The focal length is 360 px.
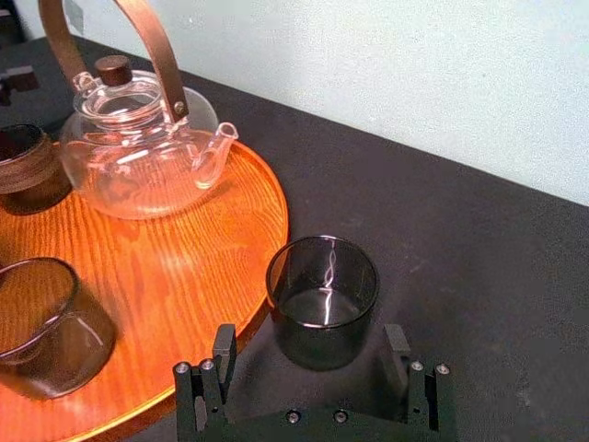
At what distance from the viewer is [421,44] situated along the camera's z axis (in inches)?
13.17

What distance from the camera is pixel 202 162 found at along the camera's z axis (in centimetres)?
30.1

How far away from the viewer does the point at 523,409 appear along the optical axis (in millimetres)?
209

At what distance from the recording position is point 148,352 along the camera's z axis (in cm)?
24.1

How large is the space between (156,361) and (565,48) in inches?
14.68

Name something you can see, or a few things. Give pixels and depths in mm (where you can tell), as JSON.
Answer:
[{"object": "glass", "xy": [322, 296]}, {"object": "round wooden tray", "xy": [230, 213], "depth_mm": 332}]

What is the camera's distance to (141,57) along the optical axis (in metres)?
0.639

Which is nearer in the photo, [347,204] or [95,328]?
[95,328]

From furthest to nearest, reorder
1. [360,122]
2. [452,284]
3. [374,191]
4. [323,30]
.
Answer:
1. [360,122]
2. [323,30]
3. [374,191]
4. [452,284]

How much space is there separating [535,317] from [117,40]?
75.7 centimetres

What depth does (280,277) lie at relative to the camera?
0.779 ft

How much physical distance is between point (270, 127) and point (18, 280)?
0.304 metres

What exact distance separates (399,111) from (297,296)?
0.796 ft

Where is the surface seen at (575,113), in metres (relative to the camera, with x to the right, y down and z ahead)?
(0.229, -0.093, 0.294)

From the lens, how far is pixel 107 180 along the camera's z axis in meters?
0.295

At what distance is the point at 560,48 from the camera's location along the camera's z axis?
275 mm

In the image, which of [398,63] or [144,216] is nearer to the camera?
[144,216]

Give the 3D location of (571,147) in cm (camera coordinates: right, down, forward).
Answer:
(23.8, -6.8, 31.0)
